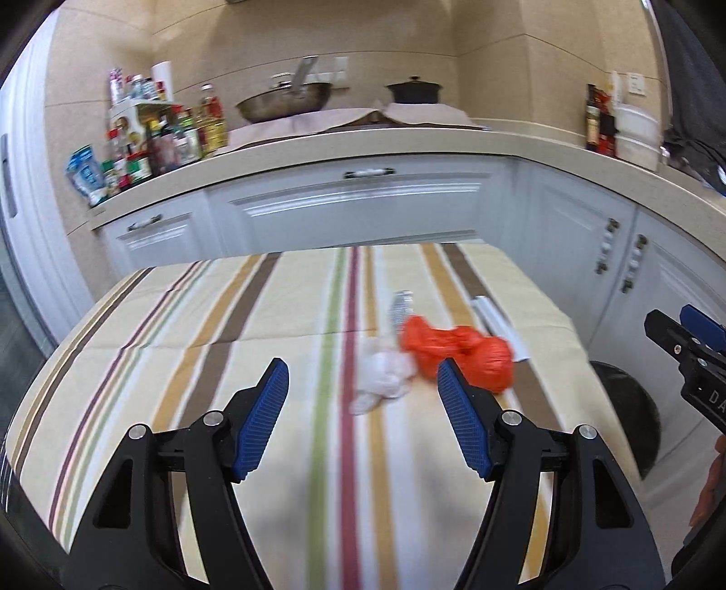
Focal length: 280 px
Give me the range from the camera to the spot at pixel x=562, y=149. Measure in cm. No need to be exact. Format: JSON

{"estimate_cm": 43}

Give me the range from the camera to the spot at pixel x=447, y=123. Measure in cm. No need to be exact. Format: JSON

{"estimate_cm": 63}

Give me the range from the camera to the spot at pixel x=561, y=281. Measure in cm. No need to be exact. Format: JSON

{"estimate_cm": 56}

